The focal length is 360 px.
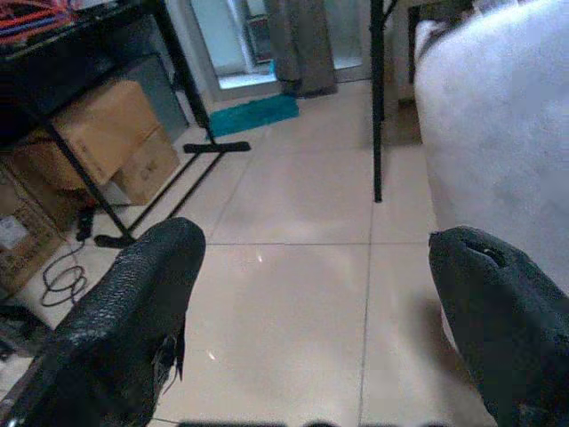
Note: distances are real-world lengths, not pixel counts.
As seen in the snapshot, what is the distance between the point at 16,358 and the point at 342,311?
3.137 feet

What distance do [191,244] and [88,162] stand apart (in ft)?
4.382

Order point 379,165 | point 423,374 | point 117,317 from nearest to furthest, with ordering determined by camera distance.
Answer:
point 117,317 < point 423,374 < point 379,165

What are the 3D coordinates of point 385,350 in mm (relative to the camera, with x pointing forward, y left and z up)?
(850, -227, -320)

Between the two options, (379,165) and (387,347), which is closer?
(387,347)

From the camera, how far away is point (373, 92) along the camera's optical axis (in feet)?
3.190

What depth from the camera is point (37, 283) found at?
50.17 inches

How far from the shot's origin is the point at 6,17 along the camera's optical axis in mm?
924

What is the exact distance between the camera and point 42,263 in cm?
134.1

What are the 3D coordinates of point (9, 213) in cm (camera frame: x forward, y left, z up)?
(124.2, 96.5, 0.3)

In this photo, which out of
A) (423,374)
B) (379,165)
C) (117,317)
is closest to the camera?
(117,317)

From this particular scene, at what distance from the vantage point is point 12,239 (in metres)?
1.249

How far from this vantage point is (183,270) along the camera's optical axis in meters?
0.079

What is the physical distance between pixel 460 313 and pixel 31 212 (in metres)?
1.571

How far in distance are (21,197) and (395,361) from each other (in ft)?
4.389

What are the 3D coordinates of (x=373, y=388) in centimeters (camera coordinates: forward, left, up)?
(79.6, -18.7, -38.4)

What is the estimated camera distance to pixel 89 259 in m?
1.306

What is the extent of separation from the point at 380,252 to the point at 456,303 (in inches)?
39.23

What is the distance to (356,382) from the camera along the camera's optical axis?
81.1 cm

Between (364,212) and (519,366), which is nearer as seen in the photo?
(519,366)

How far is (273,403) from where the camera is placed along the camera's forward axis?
2.677 feet

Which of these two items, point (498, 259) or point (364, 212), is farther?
point (364, 212)

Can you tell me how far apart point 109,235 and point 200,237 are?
4.789ft
